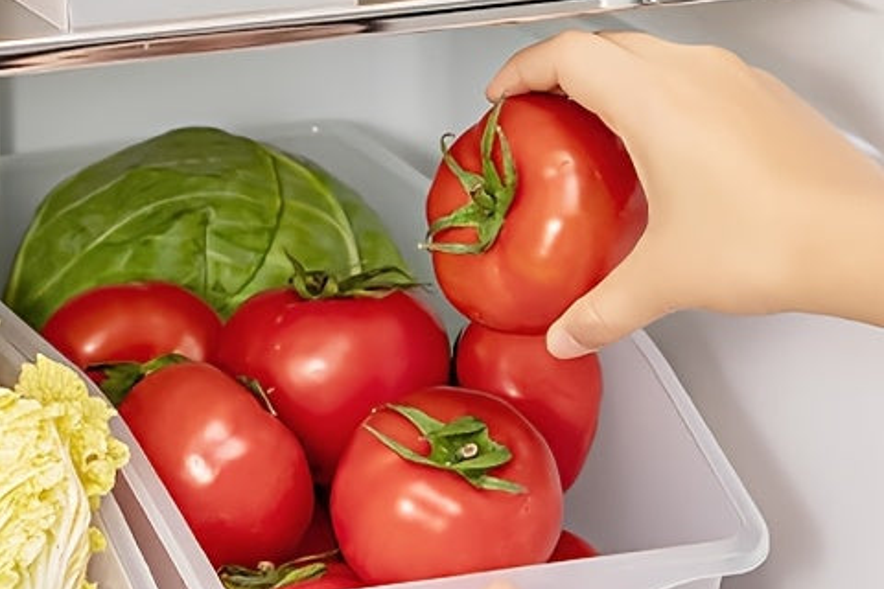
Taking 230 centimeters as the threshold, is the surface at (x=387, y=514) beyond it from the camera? no
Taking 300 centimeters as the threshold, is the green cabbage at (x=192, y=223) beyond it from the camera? no
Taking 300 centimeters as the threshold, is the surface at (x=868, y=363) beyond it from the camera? no
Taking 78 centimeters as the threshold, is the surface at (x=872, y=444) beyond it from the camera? yes
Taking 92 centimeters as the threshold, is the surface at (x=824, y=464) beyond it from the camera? yes
